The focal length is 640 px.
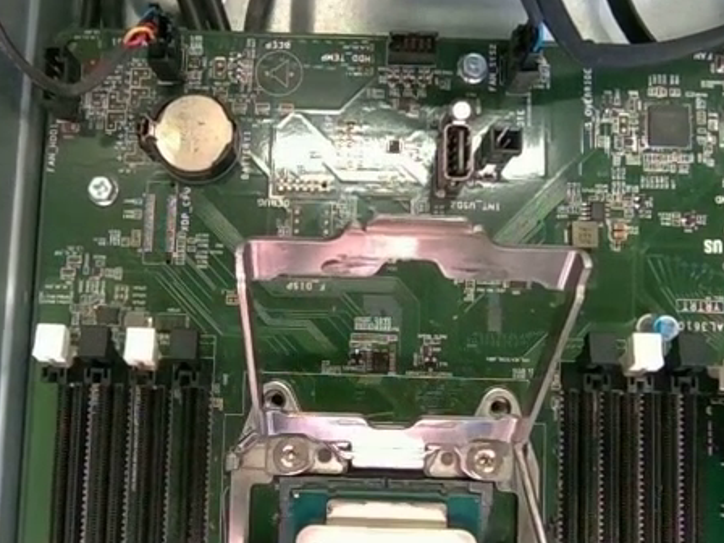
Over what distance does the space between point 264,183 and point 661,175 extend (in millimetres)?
103

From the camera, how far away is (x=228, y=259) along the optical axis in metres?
0.163

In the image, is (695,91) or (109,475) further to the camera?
(695,91)

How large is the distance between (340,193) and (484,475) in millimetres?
78

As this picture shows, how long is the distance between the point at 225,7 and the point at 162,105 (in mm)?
45

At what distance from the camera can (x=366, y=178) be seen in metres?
0.167

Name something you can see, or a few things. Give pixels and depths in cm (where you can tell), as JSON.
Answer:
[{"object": "green circuit board", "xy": [117, 288], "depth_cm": 16.0}, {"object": "thin silver metal cpu cover", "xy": [311, 256]}]

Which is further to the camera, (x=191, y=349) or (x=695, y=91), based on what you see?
(x=695, y=91)

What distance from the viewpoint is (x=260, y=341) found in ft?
0.524

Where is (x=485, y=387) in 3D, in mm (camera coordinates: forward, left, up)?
(160, -31, -29)

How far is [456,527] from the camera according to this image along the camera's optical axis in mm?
147

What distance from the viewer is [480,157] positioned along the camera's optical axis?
168 millimetres

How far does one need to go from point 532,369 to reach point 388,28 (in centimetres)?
10.4

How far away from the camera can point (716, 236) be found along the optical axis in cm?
16.8

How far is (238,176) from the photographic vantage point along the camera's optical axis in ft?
0.543

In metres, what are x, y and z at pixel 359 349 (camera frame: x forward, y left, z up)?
(0.160, 0.001, -0.020)

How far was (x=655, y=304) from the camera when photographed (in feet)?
0.542
